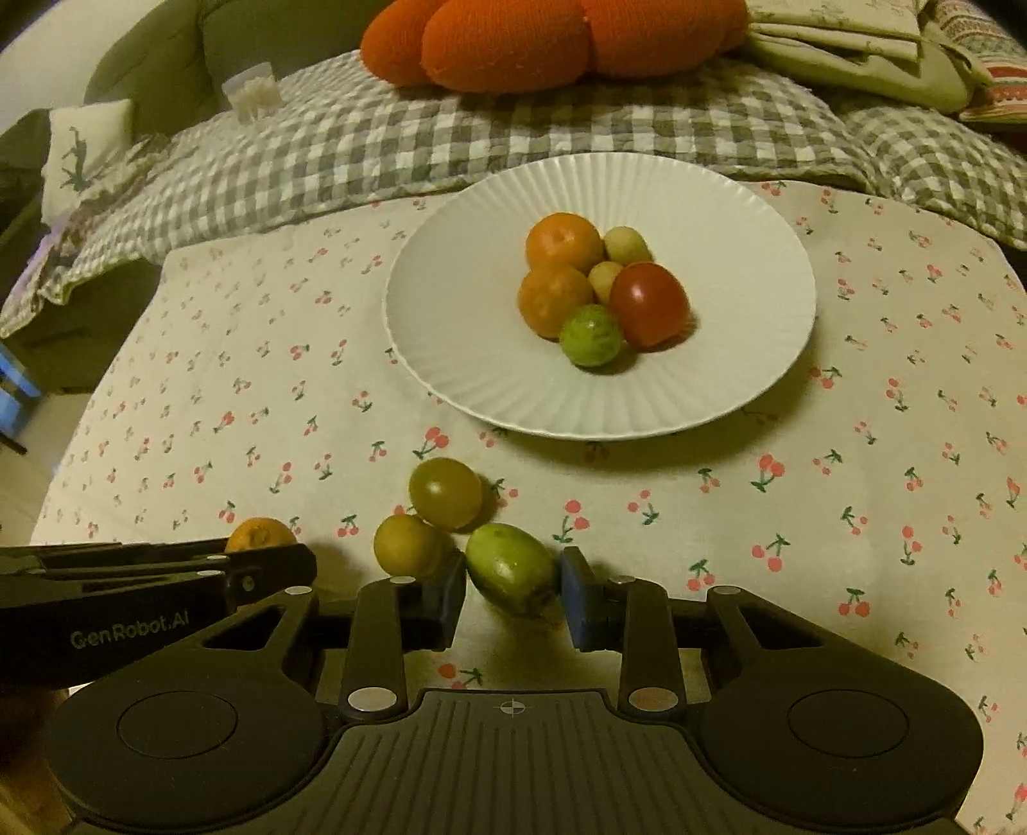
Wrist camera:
Pulled directly away from the camera, would the green fruit at (511, 566) lead the way ahead of the red tomato at (647, 297)?

No

In a depth map where nearer surfaces are rendered brighter, which of the green fruit at (511, 566) or the orange fruit at (565, 239) would appear darker?

The orange fruit

Would a small pan to the left move the cherry-print cloth at (861, 494) closer to the edge of the picture?

Yes

